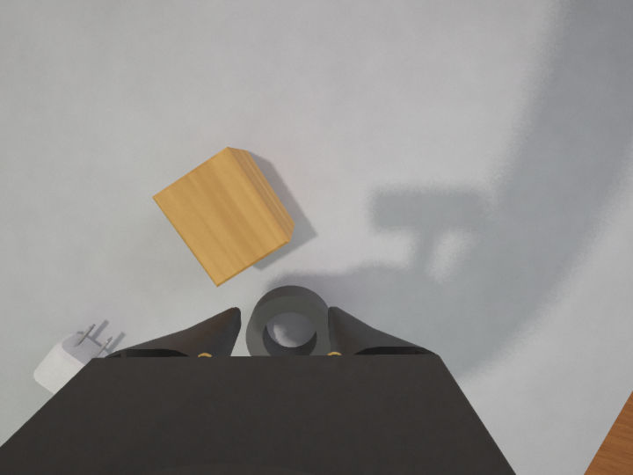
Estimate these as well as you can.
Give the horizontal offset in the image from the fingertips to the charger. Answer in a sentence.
Laterally, the charger lies away from the gripper tips by 0.129 metres to the left.
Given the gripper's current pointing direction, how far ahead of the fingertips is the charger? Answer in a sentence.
The fingertips would draw even with the charger after a forward move of 0.048 metres.
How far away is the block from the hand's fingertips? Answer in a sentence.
The straight-line distance between the gripper tips and the block is 0.053 metres.
